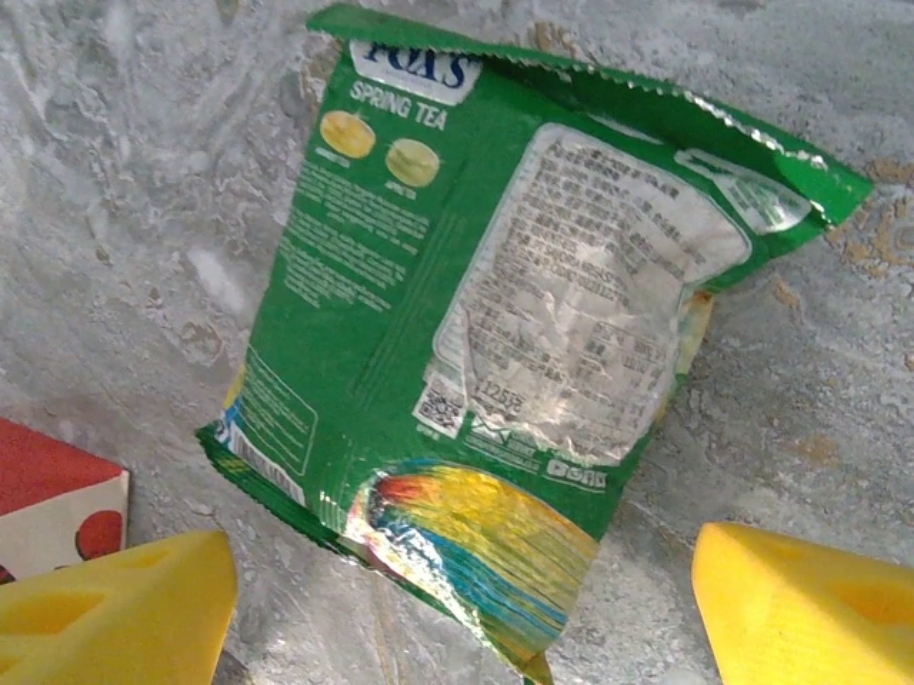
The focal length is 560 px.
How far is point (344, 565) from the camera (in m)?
0.192
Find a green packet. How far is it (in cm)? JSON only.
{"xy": [519, 227], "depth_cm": 12.1}
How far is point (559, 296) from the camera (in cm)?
11.6
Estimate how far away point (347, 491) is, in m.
0.142
